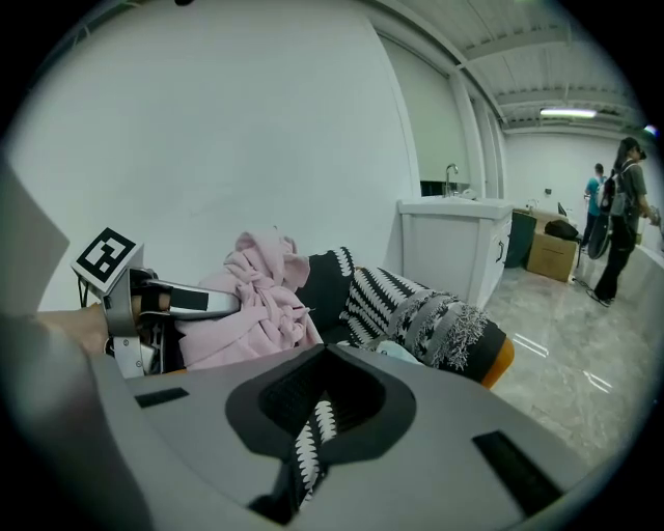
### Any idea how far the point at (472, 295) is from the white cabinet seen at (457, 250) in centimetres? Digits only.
21.6

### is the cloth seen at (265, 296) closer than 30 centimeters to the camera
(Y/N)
Y

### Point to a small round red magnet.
no small round red magnet in view

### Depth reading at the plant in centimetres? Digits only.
no plant in this image

